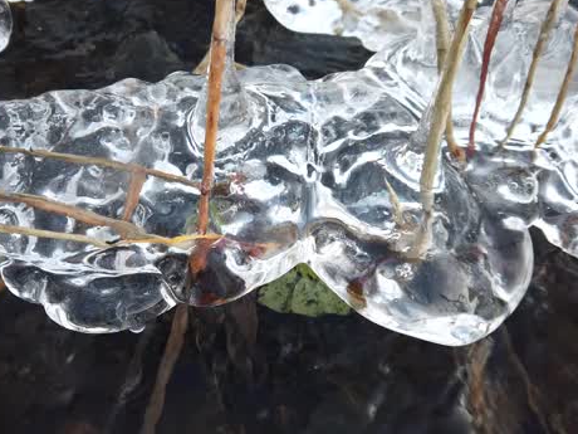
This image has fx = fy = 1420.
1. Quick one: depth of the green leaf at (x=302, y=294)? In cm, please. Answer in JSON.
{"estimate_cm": 43.0}
